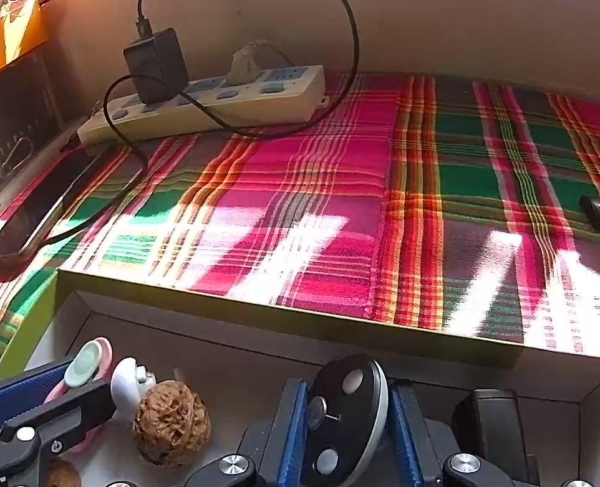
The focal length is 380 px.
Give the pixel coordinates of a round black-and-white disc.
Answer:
(344,426)

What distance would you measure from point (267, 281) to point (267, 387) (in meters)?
0.056

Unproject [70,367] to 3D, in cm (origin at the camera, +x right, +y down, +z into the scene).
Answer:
(-10.0, 4.8, 13.6)

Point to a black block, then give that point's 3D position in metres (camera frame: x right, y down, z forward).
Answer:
(497,426), at (0.055, 0.051, 0.089)

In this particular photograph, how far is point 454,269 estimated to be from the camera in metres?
0.168

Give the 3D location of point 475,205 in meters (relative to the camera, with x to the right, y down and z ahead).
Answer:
(0.097, -0.024, 0.199)

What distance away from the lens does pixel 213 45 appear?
1.276 feet

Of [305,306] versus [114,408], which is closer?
[114,408]

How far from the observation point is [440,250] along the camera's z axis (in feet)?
0.580

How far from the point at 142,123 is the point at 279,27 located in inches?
6.68

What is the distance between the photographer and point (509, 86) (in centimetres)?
32.0

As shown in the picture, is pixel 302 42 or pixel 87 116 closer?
pixel 302 42

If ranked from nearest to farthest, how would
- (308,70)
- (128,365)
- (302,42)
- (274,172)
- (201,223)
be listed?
1. (128,365)
2. (201,223)
3. (274,172)
4. (308,70)
5. (302,42)

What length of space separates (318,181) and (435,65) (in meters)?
0.219

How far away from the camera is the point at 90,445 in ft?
0.434

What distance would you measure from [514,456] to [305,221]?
0.153 meters

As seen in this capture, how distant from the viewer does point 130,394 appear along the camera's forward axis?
0.121 metres

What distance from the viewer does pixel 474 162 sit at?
9.07 inches

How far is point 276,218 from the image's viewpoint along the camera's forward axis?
0.211 meters
